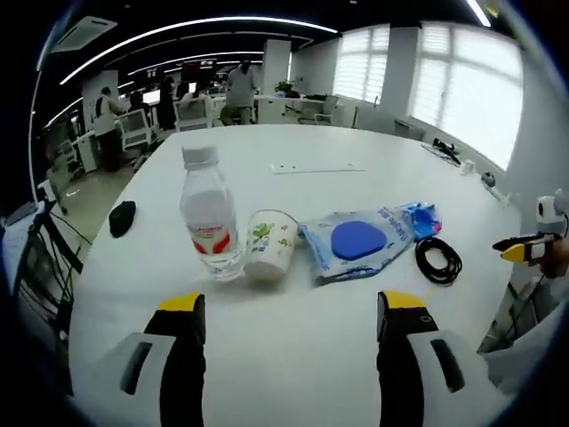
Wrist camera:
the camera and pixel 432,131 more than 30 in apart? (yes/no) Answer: Yes.
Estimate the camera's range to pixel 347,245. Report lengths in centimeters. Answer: Maybe 28.7 cm.
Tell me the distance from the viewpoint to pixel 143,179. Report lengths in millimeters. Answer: I'd say 423 mm.
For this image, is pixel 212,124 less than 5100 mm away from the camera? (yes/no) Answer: Yes.
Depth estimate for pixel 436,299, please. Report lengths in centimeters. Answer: About 21.3 cm from the camera.
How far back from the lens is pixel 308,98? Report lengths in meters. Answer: That's 3.109 m.
